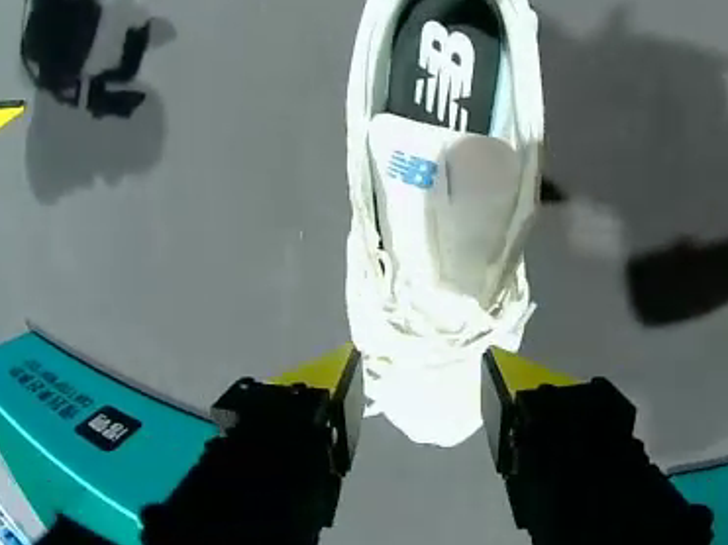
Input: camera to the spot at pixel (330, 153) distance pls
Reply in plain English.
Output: Along the camera's viewing axis, the spot at pixel (330, 153) is 26.5 centimeters out.
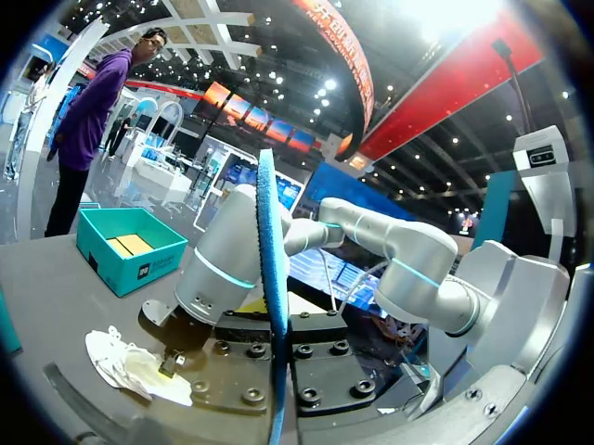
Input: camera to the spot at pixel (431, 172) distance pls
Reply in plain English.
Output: Along the camera's viewing axis, the spot at pixel (431, 172) is 525.0 centimeters out.
